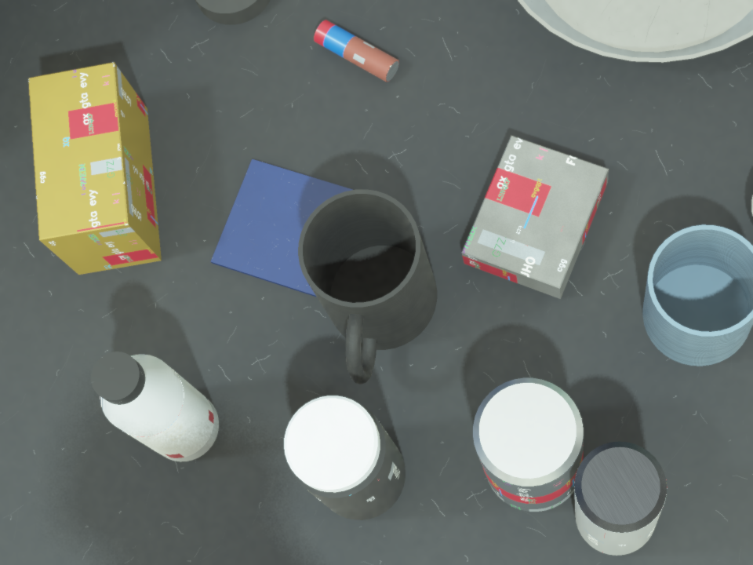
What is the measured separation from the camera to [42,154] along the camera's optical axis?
1011 millimetres

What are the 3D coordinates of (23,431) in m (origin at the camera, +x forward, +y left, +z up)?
(1.045, 0.253, -0.107)

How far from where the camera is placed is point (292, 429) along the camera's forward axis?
88.3cm

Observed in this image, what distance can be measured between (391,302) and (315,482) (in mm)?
129

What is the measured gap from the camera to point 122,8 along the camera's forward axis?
1.132m

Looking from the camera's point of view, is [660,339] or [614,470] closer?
[614,470]

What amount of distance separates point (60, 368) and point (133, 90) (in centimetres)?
20.9

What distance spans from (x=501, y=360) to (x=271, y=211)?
0.201m

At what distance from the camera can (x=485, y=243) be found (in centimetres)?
100.9

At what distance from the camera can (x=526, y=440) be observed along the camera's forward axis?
0.872 metres

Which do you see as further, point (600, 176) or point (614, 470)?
point (600, 176)

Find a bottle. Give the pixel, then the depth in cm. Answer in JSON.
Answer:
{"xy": [155, 405], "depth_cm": 90.5}

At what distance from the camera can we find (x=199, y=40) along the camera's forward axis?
1.115 meters

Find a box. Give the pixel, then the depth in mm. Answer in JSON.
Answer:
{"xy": [535, 216], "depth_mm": 1010}

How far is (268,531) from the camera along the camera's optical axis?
3.284ft

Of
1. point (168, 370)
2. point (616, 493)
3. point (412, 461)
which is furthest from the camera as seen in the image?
point (412, 461)

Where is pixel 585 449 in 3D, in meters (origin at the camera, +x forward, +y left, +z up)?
(0.988, -0.141, -0.113)

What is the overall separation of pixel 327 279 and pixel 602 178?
0.204 meters

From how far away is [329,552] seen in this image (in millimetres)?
991
